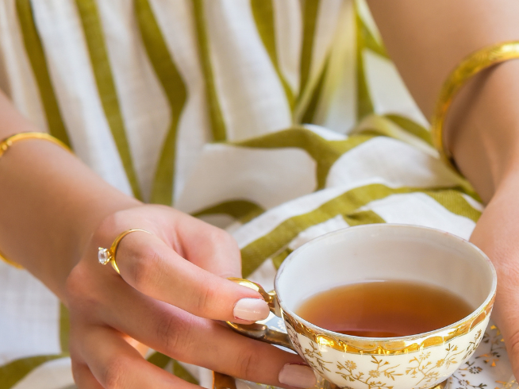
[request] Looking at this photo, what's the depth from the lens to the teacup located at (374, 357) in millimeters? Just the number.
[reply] 414
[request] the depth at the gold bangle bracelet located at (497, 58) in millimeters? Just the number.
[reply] 559
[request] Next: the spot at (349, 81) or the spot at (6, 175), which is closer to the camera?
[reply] spot at (6, 175)
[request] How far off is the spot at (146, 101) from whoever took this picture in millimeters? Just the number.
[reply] 611
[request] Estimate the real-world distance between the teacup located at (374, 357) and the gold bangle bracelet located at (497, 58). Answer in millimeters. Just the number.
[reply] 208
